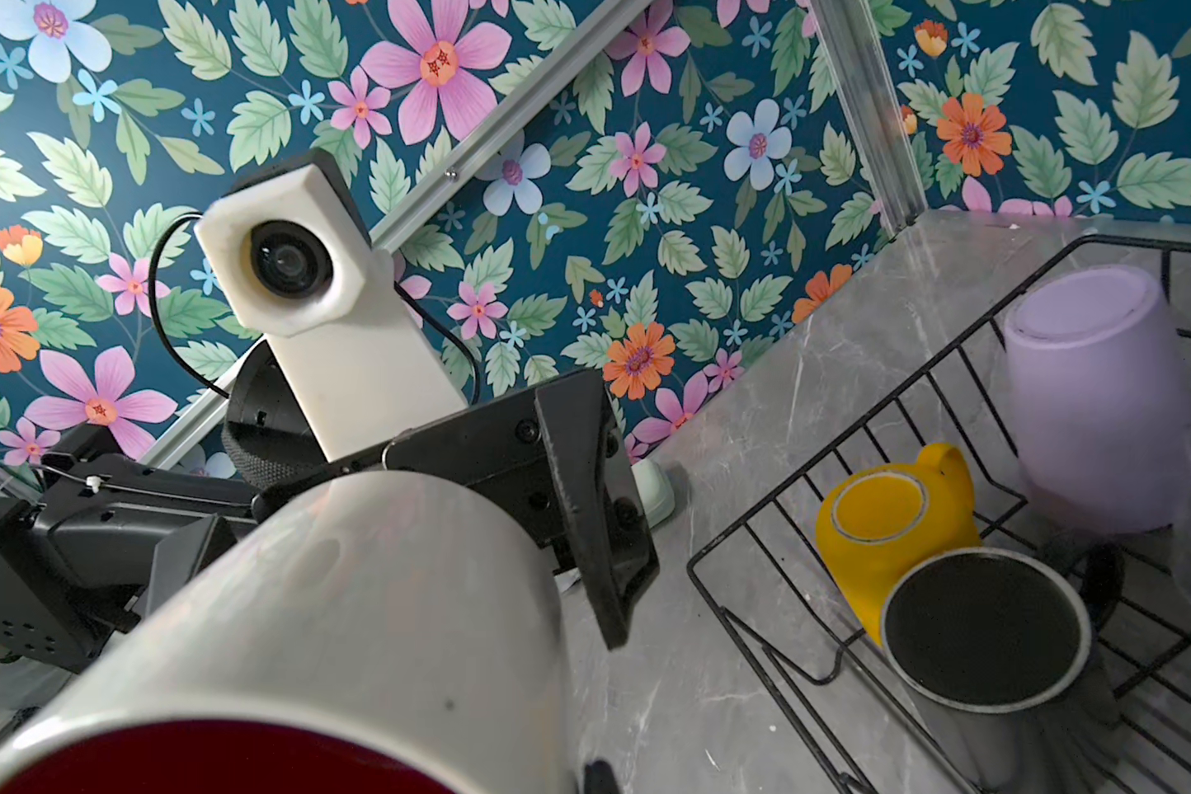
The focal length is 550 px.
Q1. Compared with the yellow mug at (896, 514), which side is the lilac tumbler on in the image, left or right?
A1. Right.

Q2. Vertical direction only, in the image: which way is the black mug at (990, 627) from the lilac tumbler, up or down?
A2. Down.

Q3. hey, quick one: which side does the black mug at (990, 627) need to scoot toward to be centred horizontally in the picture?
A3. Left.

